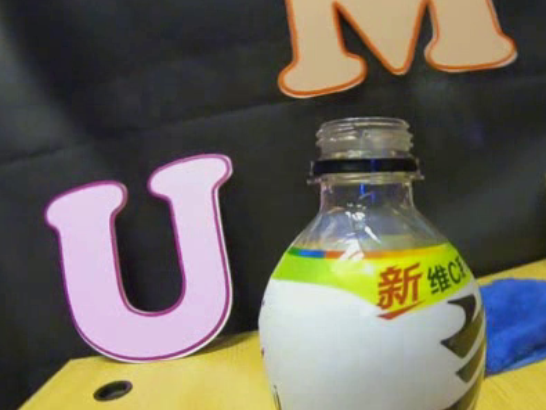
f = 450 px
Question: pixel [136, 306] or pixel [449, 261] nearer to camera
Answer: Pixel [449, 261] is closer.

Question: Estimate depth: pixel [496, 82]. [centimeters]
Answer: 57 cm or so.

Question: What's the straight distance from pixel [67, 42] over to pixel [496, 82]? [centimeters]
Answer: About 64 cm.

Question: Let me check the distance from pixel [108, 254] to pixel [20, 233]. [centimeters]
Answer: approx 16 cm

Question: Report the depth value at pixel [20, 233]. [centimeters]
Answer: Looks like 59 cm.

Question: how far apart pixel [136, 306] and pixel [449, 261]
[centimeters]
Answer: Around 58 cm.

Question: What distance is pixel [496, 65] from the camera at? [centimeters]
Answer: About 57 cm.

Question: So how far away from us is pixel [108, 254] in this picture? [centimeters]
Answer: 57 cm, roughly.

